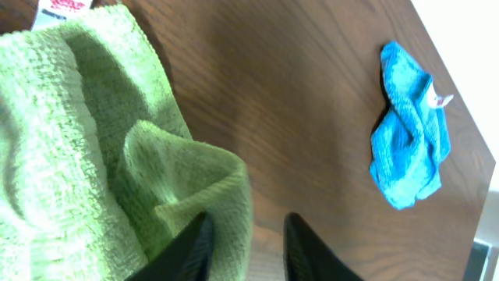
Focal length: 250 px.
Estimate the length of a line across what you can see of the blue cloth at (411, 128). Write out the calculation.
Actual span ≈ 18.3 cm
Edge pixels: (403, 207), (419, 66)
Span in pixels = √((419 − 403)² + (207 − 66)²) = 142 px
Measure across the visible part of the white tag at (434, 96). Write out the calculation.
Actual span ≈ 2.6 cm
Edge pixels: (426, 92), (447, 103)
Span in pixels = √((447 − 426)² + (103 − 92)²) = 24 px
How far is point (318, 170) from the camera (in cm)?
26.5
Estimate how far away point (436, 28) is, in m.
0.356
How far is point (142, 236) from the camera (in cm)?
14.3
